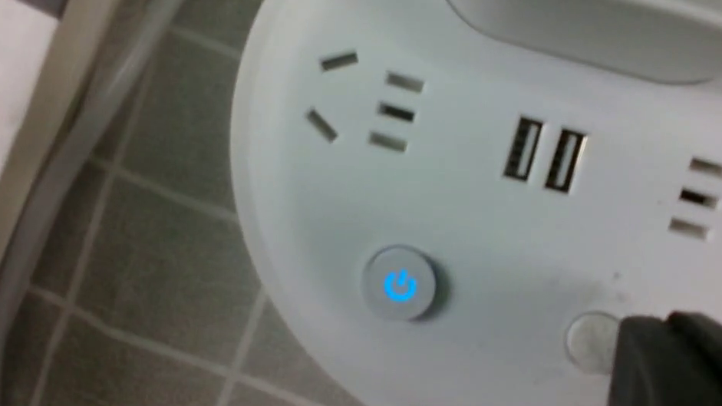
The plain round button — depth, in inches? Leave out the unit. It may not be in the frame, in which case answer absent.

5.9

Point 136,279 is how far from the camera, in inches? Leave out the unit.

7.5

